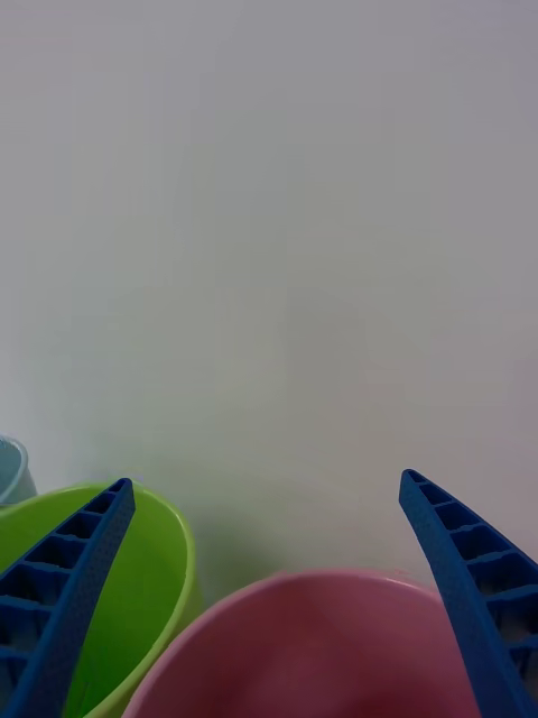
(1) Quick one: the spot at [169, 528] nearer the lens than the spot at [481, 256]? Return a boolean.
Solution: False
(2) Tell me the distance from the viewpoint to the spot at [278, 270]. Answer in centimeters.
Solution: 28.1 cm.
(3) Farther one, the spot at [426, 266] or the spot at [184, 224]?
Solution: The spot at [184, 224].
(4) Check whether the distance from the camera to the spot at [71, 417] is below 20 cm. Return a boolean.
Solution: False
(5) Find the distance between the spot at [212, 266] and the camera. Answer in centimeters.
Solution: 30.1 cm.
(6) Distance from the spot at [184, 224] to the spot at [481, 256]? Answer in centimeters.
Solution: 18.7 cm.
